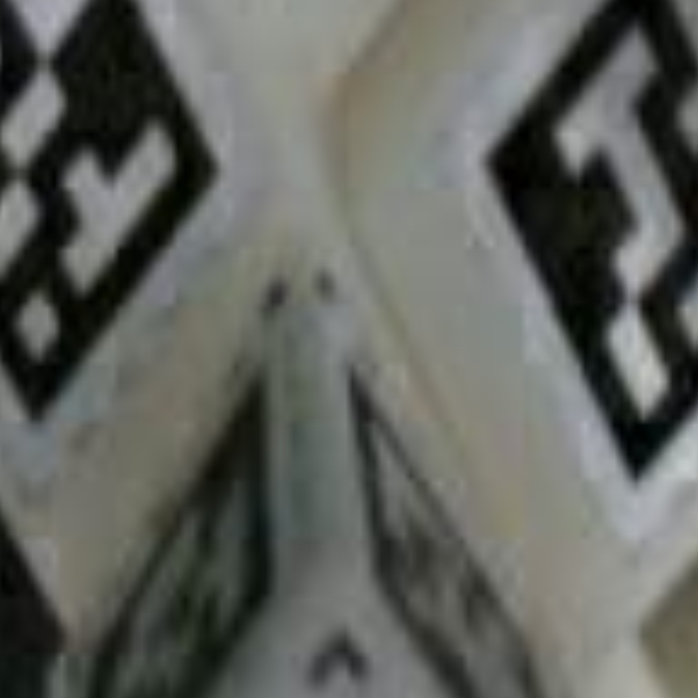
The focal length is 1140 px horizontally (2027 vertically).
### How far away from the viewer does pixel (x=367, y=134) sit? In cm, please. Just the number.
9.3

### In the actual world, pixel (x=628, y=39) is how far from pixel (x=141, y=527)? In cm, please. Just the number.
4.4

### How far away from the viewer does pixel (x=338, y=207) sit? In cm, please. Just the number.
9.1

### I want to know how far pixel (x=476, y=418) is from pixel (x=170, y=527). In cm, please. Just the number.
2.5

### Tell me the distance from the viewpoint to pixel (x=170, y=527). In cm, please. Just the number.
8.9

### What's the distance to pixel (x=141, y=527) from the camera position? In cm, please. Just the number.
9.4

